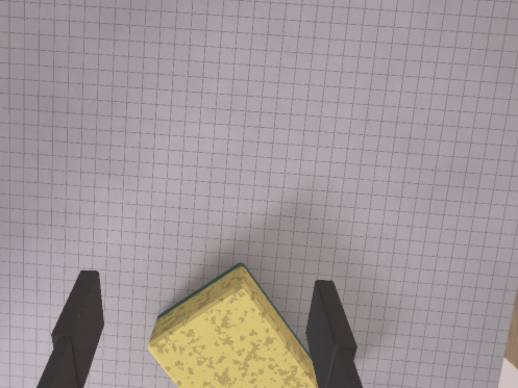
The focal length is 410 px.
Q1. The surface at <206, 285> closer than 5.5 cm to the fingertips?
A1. No

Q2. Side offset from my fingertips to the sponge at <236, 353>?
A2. 1.5 cm to the right

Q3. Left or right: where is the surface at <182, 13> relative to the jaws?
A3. Left

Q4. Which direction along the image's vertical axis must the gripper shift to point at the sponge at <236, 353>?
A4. Down

